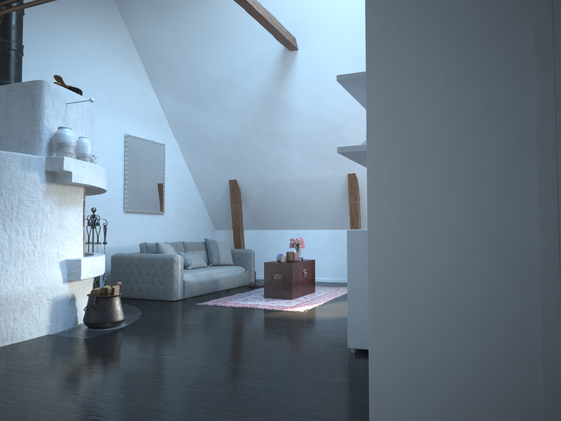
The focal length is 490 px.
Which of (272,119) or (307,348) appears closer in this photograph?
(307,348)

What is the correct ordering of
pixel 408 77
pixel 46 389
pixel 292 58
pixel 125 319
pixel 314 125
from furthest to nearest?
1. pixel 314 125
2. pixel 292 58
3. pixel 125 319
4. pixel 46 389
5. pixel 408 77

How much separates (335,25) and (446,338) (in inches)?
236

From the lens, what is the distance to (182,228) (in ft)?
28.8

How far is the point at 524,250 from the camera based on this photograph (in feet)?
3.41

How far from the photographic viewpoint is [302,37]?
677cm

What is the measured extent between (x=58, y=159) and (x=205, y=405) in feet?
9.42

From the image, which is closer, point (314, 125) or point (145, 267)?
point (145, 267)

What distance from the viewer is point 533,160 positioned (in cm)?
102

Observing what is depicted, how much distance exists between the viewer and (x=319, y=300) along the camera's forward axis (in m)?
6.41

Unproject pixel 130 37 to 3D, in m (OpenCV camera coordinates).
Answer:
(-2.35, -2.71, 7.60)

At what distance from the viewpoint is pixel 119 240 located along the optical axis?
7296 millimetres

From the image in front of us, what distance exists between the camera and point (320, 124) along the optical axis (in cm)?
756

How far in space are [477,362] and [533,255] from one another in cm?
31

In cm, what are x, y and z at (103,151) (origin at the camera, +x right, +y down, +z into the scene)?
(-256, -85, 702)

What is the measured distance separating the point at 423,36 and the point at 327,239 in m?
7.61

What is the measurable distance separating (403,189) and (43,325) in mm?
3896

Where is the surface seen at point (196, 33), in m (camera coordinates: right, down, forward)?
(-1.24, -2.63, 7.23)

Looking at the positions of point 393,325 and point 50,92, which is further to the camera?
point 50,92

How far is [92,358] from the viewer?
11.4 ft

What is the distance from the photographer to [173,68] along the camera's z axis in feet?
25.3

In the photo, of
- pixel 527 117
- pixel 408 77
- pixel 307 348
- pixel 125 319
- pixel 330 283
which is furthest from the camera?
pixel 330 283

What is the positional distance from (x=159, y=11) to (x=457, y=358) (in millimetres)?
7177
